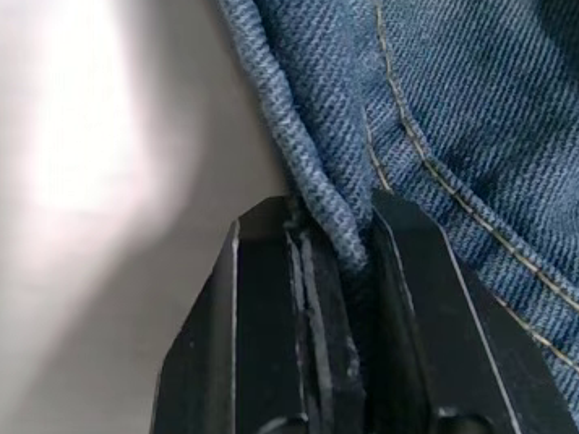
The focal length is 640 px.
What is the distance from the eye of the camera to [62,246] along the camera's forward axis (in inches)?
3.40

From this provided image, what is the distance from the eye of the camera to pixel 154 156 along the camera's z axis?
91 millimetres

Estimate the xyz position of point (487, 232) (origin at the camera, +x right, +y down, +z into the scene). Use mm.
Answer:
(29, 2, 96)

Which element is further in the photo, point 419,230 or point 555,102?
point 555,102

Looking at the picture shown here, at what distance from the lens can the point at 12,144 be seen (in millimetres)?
82

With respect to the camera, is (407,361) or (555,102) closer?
(407,361)

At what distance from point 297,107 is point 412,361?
0.107ft

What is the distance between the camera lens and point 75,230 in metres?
0.087

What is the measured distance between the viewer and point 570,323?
0.095 meters

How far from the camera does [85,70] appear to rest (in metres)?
0.085

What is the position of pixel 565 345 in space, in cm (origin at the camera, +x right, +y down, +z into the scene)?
(4.1, 1.9, 9.5)

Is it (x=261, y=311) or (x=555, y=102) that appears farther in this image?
(x=555, y=102)

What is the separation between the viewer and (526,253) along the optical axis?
0.312ft

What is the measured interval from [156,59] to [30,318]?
1.55 inches

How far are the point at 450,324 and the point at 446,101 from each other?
0.149 feet

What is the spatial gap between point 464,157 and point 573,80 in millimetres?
23

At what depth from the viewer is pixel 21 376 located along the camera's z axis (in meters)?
0.086

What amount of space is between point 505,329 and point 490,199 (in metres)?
0.033

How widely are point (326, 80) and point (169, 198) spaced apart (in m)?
0.031

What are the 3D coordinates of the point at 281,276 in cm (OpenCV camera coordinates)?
(-0.1, 0.6, 7.0)

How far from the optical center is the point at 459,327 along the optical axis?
0.066 metres
